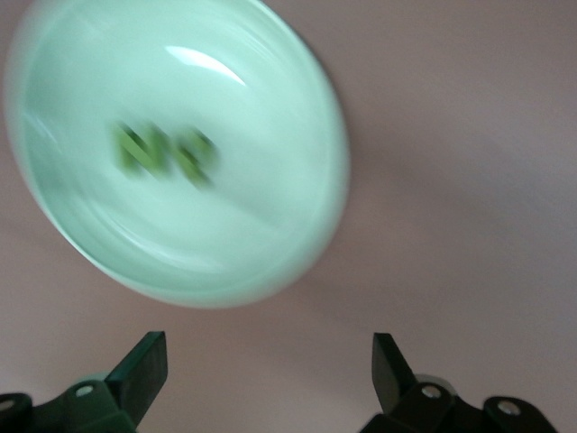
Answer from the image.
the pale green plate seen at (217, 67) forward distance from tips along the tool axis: 5.3cm
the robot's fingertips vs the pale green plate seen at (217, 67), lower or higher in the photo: Lower
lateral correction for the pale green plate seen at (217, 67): Left
